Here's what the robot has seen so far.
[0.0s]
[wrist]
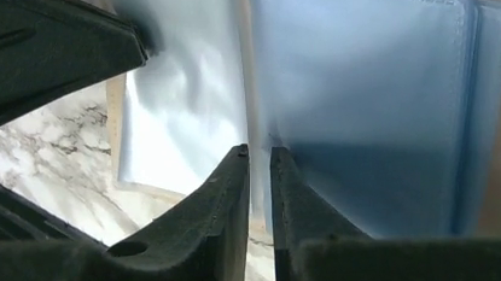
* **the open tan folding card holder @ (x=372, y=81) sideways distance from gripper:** 2.9 cm to the right
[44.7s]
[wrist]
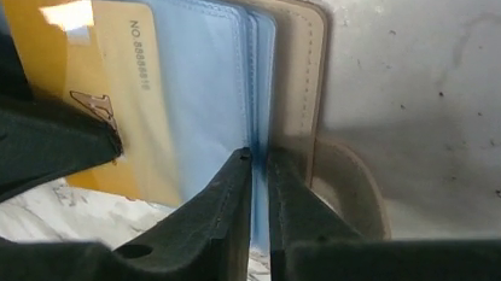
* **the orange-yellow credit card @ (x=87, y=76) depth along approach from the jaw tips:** 2.8 cm
